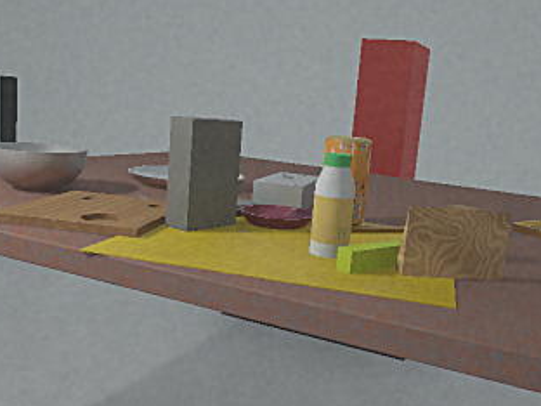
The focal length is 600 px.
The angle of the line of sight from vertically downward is 80 deg.
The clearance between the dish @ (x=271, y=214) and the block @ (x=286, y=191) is 5 cm.
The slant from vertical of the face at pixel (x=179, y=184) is 0 deg.
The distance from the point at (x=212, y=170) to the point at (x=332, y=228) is 18 cm.
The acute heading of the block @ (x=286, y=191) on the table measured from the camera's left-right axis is 73 deg.
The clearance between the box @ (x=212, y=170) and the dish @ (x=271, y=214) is 1 cm.
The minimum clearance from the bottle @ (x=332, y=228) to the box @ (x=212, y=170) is 14 cm.
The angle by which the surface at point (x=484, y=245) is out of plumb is 0 deg.
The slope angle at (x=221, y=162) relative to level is 90 deg.
